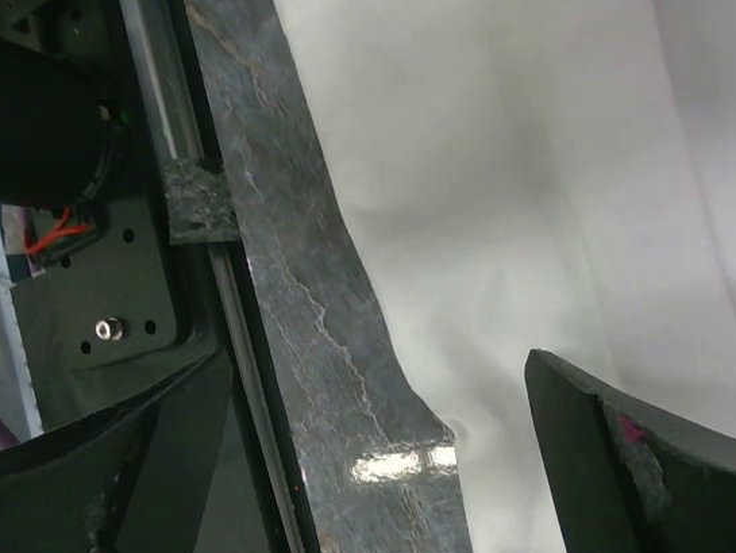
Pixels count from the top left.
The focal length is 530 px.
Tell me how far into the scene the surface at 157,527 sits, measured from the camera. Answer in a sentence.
In this image, the depth of the surface at 157,527 is roughly 0.102 metres.
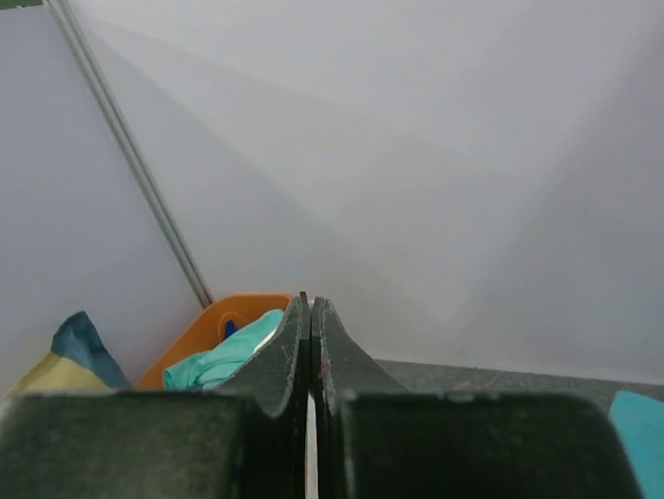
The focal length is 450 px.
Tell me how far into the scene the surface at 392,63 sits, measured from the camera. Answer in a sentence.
In this image, the depth of the surface at 392,63 is roughly 0.705 metres.
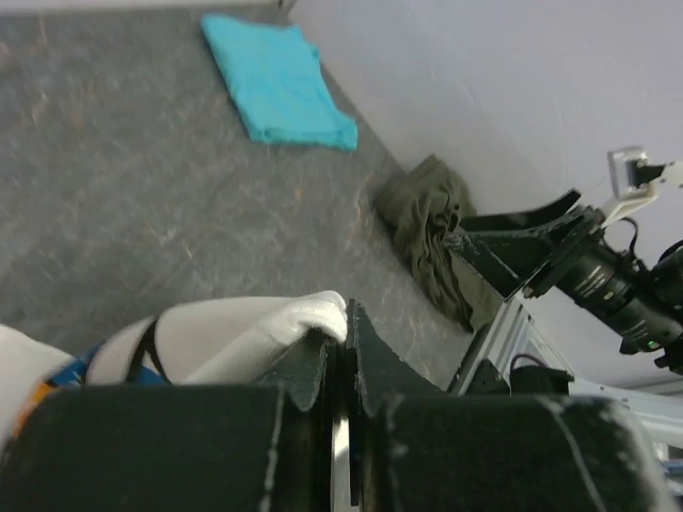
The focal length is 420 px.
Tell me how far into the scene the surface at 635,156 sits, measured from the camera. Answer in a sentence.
In this image, the depth of the surface at 635,156 is roughly 0.340 metres.
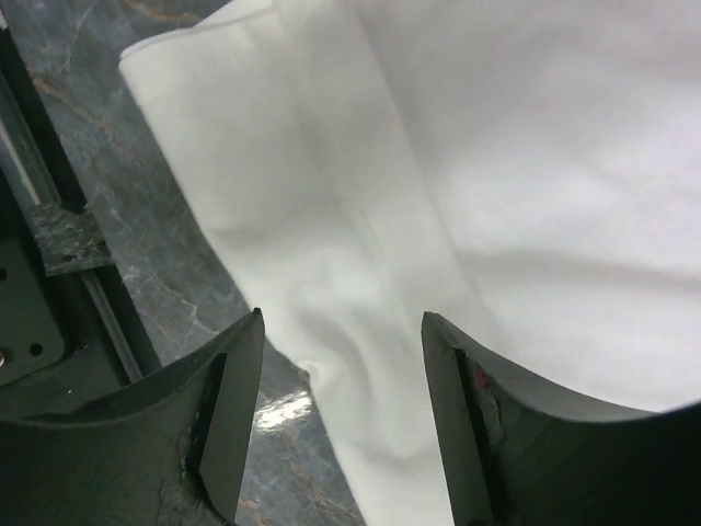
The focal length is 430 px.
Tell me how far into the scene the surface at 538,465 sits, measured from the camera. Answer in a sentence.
In this image, the depth of the surface at 538,465 is roughly 0.061 metres.
